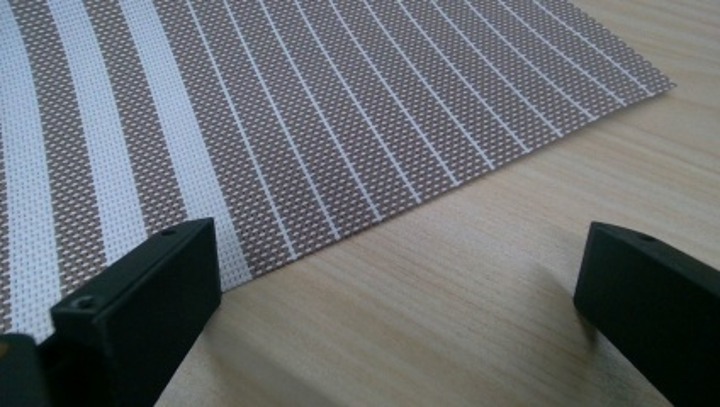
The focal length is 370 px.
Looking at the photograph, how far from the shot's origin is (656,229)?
105mm

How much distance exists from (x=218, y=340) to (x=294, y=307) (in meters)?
0.020

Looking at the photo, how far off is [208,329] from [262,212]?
3.4 centimetres

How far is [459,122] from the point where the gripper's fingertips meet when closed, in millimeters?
42

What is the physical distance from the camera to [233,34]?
0.142 metres

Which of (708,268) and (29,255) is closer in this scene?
(708,268)

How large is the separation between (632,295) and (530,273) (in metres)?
0.031

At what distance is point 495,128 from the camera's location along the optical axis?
121 mm

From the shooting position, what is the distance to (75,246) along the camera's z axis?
10.2 centimetres

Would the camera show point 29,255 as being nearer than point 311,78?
Yes

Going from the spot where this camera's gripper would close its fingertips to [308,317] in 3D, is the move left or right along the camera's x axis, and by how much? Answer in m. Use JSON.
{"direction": "left", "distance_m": 0.022}

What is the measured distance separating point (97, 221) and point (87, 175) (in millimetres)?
18

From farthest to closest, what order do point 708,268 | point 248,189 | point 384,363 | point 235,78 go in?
point 235,78
point 248,189
point 384,363
point 708,268

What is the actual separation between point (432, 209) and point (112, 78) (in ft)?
0.397

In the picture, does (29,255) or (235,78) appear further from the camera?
(235,78)

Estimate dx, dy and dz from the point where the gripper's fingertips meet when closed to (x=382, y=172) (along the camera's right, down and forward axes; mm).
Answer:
(-2, -16, 1)

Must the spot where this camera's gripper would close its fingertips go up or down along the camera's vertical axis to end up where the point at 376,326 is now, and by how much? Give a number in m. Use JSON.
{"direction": "down", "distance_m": 0.024}

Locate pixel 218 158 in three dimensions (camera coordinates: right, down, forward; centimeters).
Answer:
(-4.4, -1.4, 11.5)

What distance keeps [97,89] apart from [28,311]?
0.252 feet

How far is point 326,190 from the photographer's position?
0.110m

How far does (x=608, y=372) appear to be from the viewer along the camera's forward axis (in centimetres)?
8.8

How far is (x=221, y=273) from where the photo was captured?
0.099 metres

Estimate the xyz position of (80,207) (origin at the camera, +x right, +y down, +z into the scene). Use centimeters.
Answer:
(-8.2, 0.1, 10.7)

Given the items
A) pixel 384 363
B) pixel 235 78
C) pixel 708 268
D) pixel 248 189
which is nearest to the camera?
pixel 708 268

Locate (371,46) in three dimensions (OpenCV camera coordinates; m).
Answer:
(0.004, -0.059, 0.139)

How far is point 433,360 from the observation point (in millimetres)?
89

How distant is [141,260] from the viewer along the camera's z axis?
6.0 centimetres
